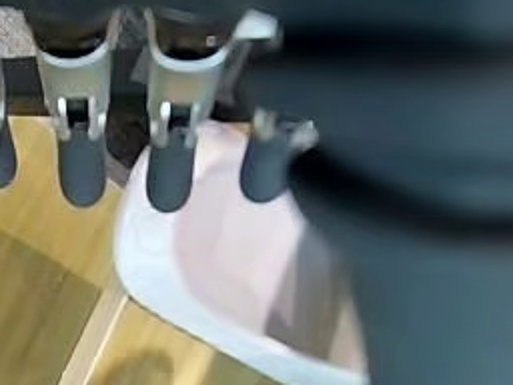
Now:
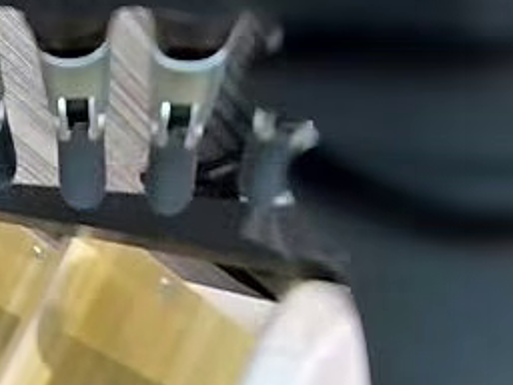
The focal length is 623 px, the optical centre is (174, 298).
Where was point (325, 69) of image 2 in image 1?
on the gripper
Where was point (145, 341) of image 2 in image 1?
[65, 230]
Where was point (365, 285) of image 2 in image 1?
on the gripper
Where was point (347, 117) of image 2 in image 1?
on the gripper
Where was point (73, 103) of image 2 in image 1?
on the gripper
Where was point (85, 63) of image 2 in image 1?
on the gripper
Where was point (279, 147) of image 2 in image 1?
on the gripper
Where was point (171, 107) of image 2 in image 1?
on the gripper
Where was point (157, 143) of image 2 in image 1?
on the gripper
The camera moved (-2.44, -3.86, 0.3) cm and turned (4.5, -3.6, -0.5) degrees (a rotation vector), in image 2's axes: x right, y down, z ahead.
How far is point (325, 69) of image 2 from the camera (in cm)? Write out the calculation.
Match in image 1: it moves with the camera, so can't triangulate
Estimated depth ≈ 5.1 cm
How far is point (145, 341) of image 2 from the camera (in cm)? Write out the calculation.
Match in image 1: (65, 230)
Lens distortion: small
With the camera's turn undone = (65, 230) rotated by (-4.5, 3.6, 0.5) degrees = (106, 279)
Parallax in y = 279 - 341 = -62 px
Pixels from centre = 279 - 298 = -19 px
Depth = (focal length * move down - pixels from centre * move ahead) / parallax = (623 * (-3.86) - (-19) * 0.3) / (-62) = (-2404.78 - (-5.7)) / (-62) = -2399.08 / (-62) = 38.7 cm
